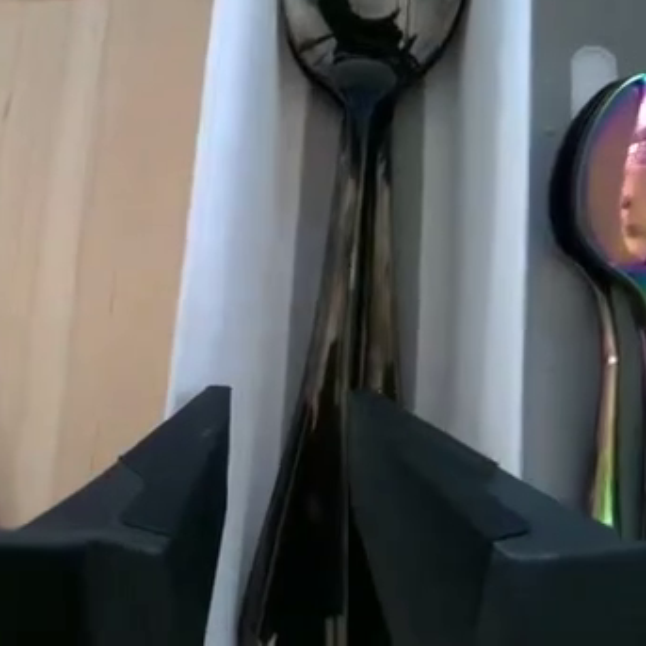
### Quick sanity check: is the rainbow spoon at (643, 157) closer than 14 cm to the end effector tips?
Yes.

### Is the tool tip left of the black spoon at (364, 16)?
Yes.

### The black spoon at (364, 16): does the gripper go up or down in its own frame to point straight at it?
Up.

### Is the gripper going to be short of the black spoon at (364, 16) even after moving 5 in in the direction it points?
No.

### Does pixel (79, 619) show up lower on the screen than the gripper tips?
Yes.

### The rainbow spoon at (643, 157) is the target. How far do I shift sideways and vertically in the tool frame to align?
Right: 8.2 cm, up: 4.2 cm.

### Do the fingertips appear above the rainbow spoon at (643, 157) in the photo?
No.

